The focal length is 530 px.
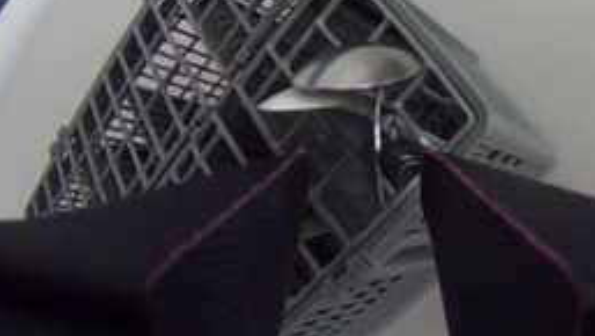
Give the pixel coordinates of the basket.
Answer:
(177, 70)

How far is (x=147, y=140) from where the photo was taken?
20.3cm

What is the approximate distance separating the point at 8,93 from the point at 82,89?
22.8cm

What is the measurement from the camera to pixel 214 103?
0.583ft

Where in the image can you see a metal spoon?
(341, 77)

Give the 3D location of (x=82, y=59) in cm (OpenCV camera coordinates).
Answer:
(-22.0, -9.8, 49.4)

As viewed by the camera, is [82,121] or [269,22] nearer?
[269,22]

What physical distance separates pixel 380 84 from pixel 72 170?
168 millimetres

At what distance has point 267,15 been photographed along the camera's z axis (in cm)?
16.4

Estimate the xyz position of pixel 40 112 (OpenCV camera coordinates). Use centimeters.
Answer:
(-29.3, -4.7, 54.7)

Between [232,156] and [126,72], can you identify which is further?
[126,72]

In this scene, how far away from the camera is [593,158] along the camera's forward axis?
0.204 metres

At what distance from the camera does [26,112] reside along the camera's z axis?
575 mm

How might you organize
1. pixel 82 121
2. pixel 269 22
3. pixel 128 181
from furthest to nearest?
pixel 82 121, pixel 128 181, pixel 269 22

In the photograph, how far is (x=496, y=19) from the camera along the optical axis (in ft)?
0.776

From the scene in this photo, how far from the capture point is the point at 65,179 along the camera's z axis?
240 mm

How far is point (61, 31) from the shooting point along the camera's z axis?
540 millimetres

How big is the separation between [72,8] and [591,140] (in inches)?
20.75

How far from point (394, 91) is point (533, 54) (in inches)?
5.08
